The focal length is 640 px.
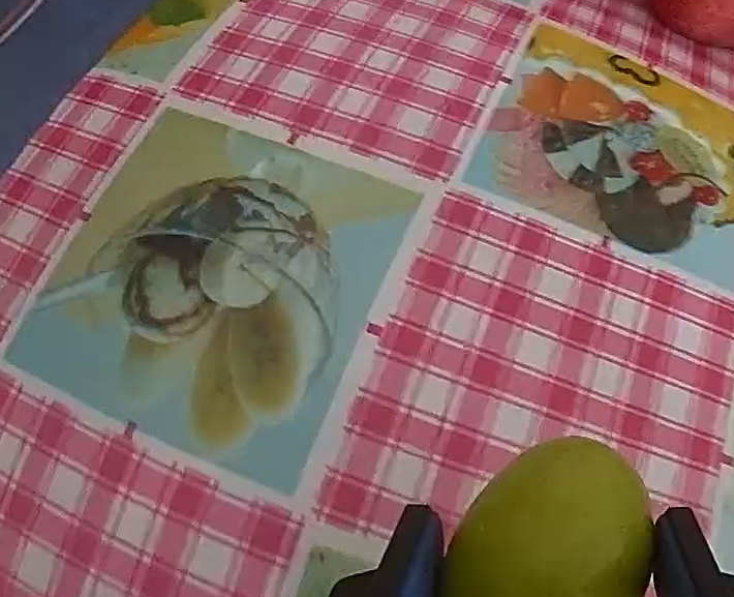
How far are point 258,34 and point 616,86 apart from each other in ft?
0.532

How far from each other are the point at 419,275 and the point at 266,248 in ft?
0.175

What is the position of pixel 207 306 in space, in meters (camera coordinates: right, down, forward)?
(-0.053, 0.002, 0.206)

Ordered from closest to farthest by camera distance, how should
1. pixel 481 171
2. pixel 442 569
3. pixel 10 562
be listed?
pixel 442 569 → pixel 10 562 → pixel 481 171

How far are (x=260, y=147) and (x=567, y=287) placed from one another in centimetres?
12.5

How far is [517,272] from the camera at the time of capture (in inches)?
8.49

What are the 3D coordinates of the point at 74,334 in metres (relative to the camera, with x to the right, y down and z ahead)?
(-0.100, 0.010, 0.199)

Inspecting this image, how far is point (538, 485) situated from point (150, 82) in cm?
23.0

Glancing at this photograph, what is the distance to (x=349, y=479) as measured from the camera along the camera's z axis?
0.182 metres

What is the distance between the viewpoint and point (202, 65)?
0.255 metres

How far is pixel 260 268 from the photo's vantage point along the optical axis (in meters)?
0.213

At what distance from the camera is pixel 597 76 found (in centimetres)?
26.4

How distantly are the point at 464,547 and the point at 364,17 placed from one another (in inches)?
9.47

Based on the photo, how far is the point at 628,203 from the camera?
230mm

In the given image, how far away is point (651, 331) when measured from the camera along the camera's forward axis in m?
0.207

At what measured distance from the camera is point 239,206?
22.3cm

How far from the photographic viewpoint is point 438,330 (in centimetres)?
20.5

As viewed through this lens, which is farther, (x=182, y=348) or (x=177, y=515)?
(x=182, y=348)

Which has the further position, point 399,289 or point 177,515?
point 399,289

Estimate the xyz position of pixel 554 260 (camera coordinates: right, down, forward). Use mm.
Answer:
(66, -14, 218)

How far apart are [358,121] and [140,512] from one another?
15.9 cm

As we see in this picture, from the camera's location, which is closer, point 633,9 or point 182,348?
point 182,348

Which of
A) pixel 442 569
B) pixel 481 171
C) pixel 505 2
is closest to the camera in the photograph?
pixel 442 569
